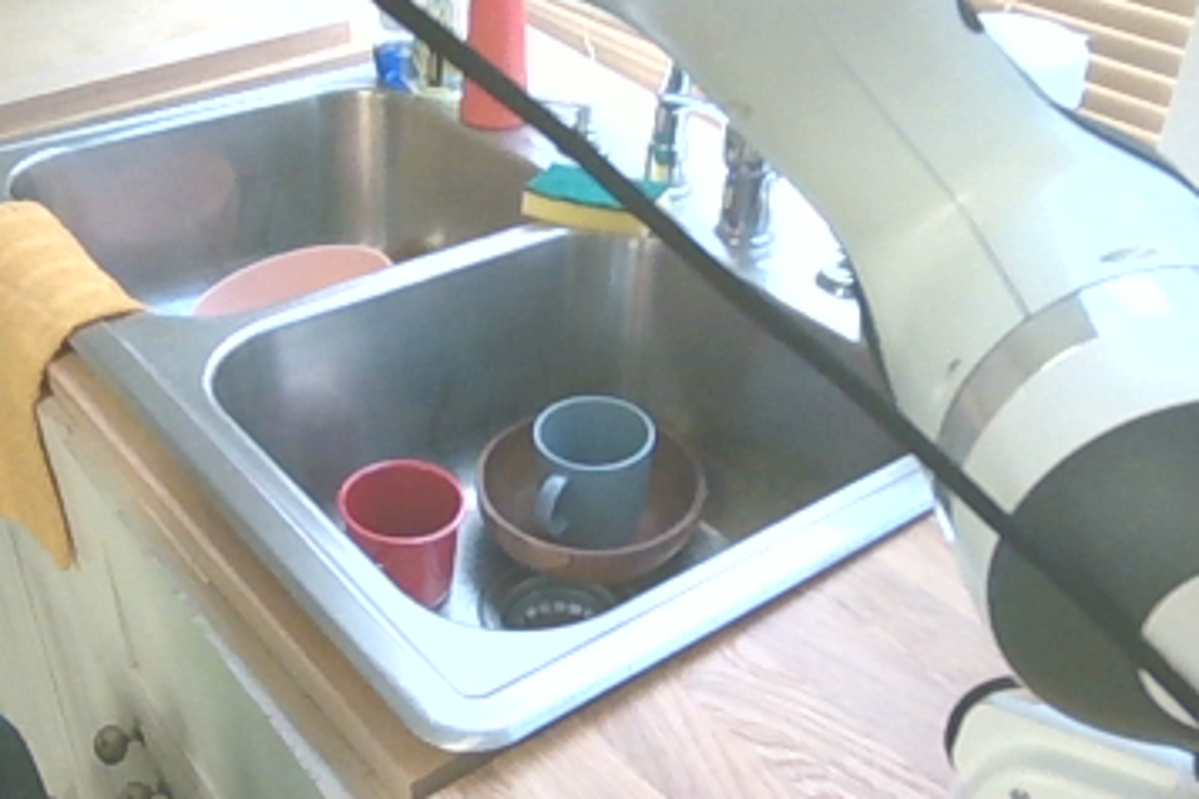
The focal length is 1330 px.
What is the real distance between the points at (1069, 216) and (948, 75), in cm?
4.5
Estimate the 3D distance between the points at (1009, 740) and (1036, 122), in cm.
17.0
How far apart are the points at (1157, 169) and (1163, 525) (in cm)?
13.8
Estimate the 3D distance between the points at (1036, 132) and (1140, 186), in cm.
2.8
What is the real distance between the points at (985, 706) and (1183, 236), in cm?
14.6
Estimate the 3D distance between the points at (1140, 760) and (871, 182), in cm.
17.5
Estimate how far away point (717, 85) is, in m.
0.324
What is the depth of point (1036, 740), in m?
0.371
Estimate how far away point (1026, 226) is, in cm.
32.1
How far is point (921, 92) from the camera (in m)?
0.323
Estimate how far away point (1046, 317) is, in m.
0.287
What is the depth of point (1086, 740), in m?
0.368
